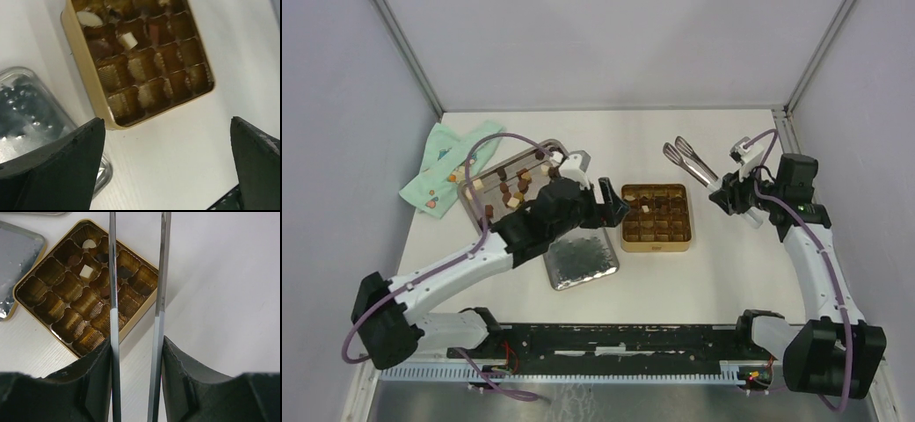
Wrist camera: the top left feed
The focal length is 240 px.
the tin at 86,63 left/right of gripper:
left
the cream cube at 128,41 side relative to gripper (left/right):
left
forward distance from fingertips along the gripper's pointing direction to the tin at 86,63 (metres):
0.132
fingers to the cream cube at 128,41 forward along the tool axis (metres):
0.180
